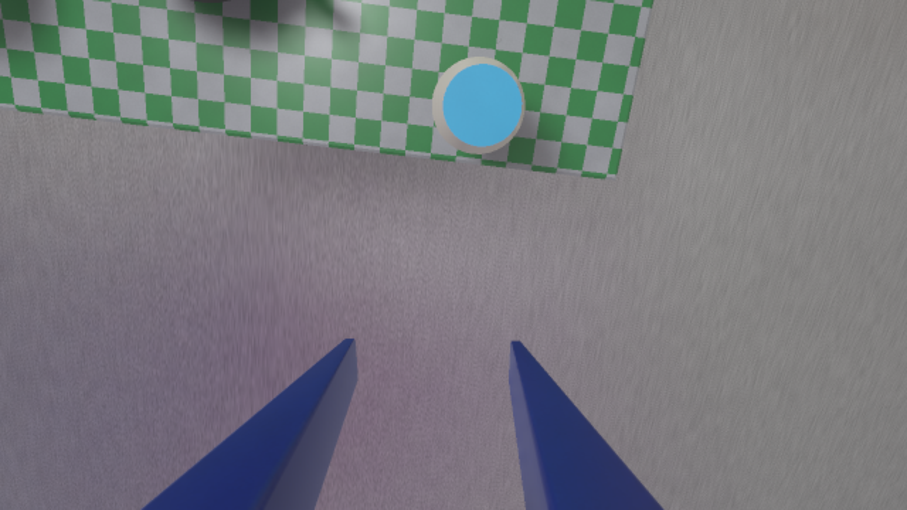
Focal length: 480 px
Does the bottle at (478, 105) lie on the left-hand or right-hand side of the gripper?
Right
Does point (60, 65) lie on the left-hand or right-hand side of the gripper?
Left
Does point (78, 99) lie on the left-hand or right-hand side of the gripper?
Left
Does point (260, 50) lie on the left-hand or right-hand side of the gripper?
Left
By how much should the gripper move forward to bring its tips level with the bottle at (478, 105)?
About 4.9 cm
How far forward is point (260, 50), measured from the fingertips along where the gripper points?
About 16.5 cm
